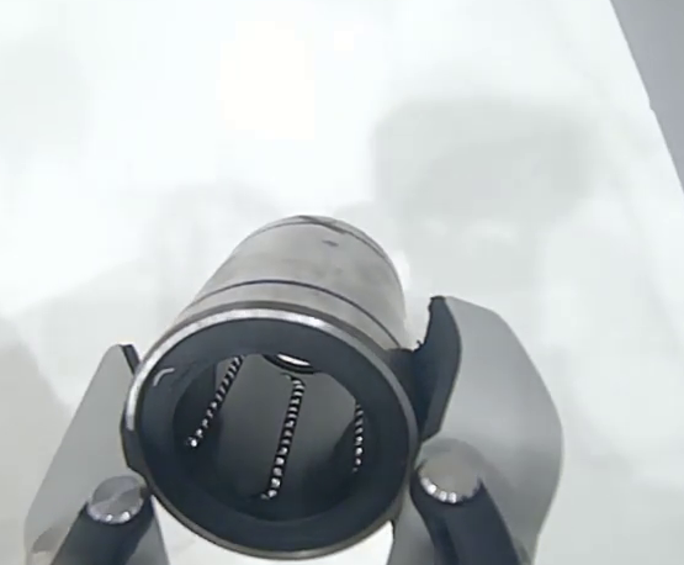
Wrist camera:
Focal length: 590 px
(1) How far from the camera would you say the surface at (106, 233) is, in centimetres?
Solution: ~23.3 cm
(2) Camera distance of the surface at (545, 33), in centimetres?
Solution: ~19.9 cm
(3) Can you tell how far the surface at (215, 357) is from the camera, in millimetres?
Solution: ~99 mm
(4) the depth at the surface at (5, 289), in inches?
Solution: ~9.6 in
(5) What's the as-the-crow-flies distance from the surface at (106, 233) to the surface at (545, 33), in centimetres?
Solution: ~17.4 cm
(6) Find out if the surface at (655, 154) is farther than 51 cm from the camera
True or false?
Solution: False
